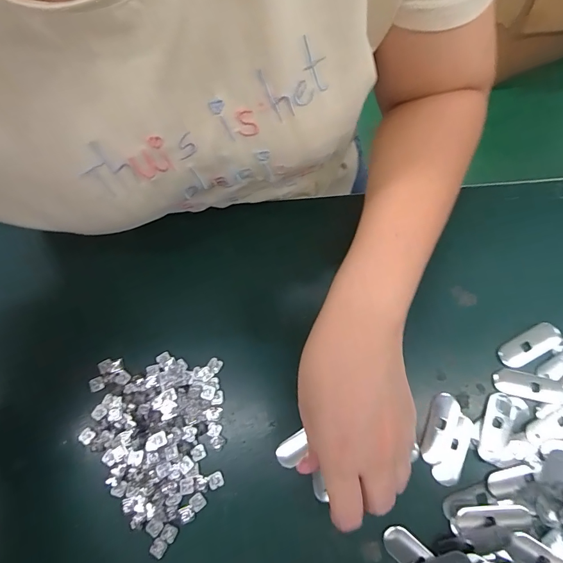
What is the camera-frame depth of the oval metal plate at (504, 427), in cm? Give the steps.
Edges: (513, 397), (494, 465)
Actual size across the line of sight ≈ 5.2 cm
Apparent size = sqrt((513 - 494)^2 + (465 - 397)^2) = 71 px
Focal length ≈ 380 px
Distance from the camera = focal length * actual size / apparent size = 380 * 5.2 / 71 = 27.8 cm
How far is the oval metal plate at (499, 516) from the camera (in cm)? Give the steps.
Edges: (455, 516), (535, 516)
Actual size across the line of sight ≈ 5.6 cm
Apparent size = 535 - 455 = 80 px
Distance from the camera = focal length * actual size / apparent size = 380 * 5.6 / 80 = 26.6 cm
